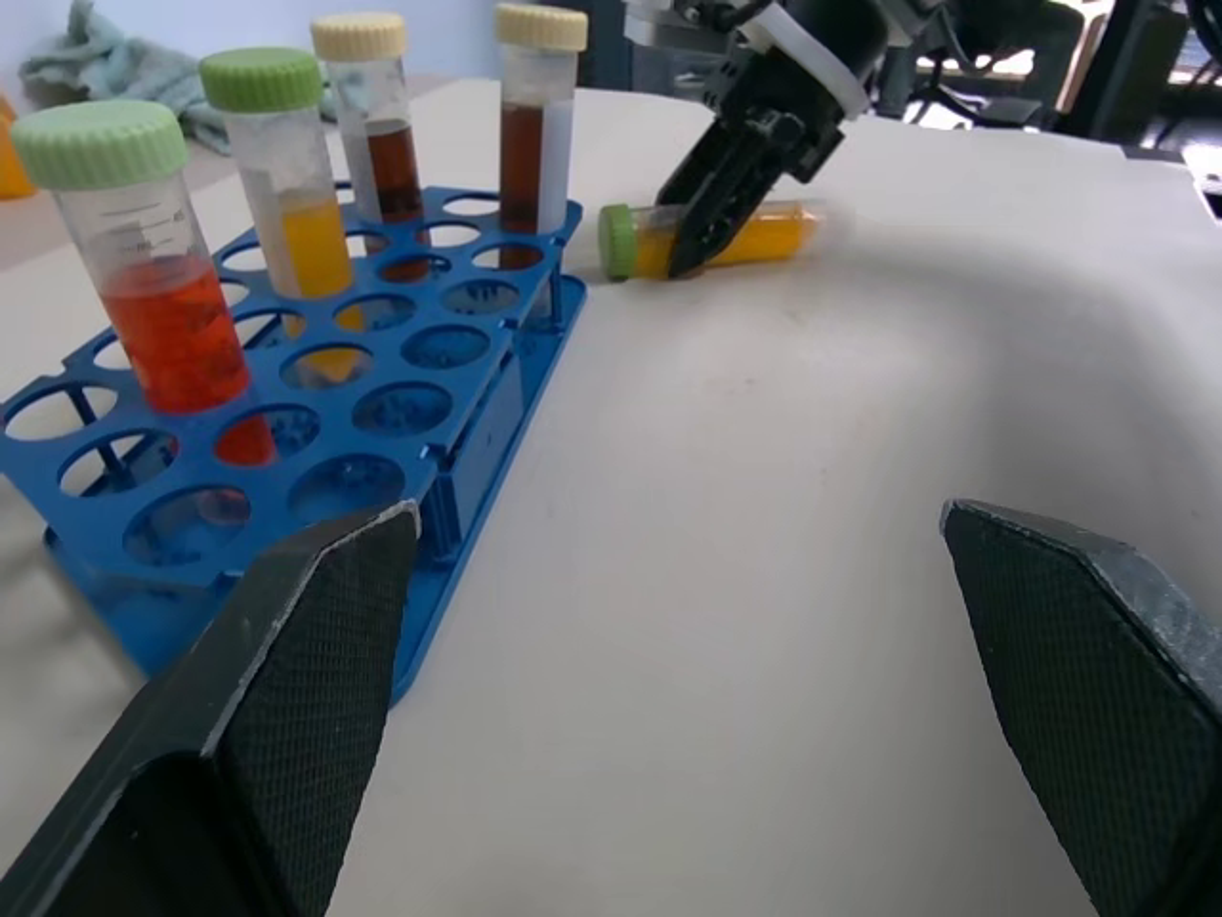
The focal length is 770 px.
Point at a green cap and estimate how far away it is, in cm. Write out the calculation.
Position in the image: (249, 81)
Endpoints: (203, 80), (319, 80)
Size in the image = 319 - 203 = 116 px
True size ≈ 3.2 cm
Depth = focal length × true size / size in the image = 770 × 3.2 / 116 = 21.2 cm
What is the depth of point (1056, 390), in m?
0.300
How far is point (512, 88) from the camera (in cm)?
27.8
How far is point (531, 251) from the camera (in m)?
0.302
